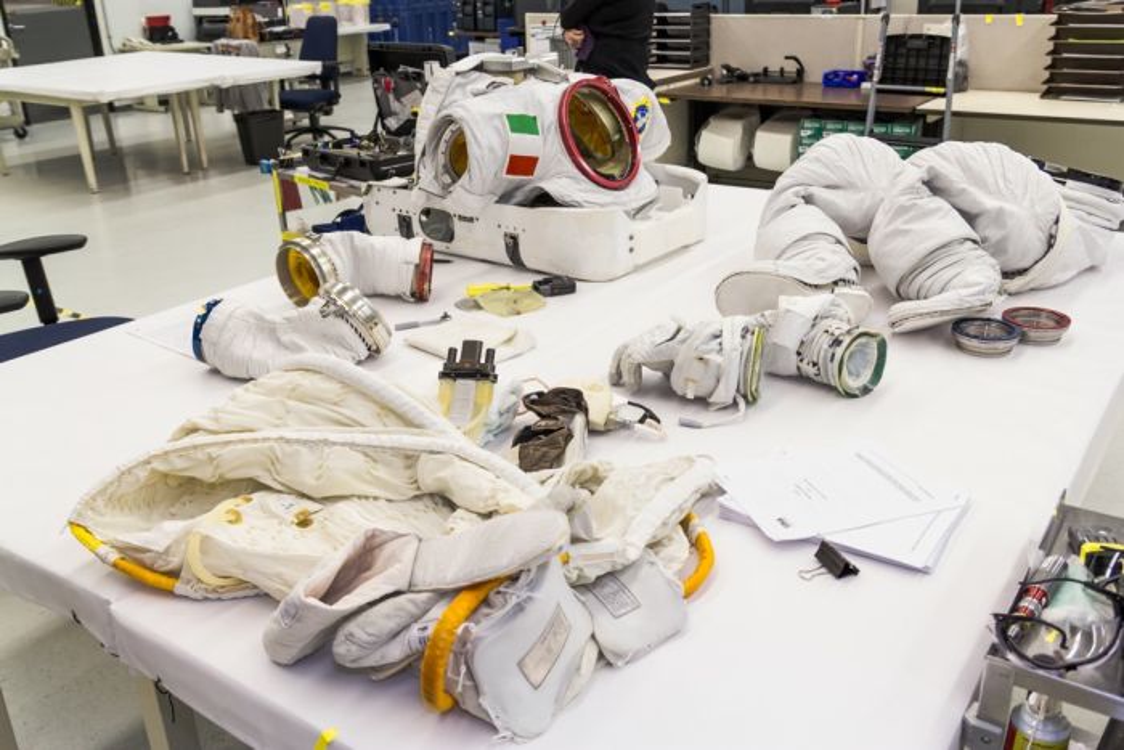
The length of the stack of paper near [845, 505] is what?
Approx. 32.0 cm
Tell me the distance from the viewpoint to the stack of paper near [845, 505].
Approx. 186.4 cm
